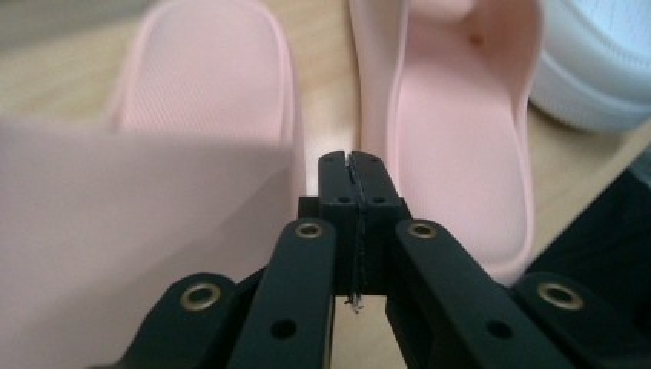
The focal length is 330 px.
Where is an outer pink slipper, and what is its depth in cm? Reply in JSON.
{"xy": [449, 51], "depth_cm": 21.7}
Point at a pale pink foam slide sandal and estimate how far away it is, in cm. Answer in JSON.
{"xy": [148, 205], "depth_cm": 15.8}
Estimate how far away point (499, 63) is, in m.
0.210
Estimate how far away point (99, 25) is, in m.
0.197
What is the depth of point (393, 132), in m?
0.167
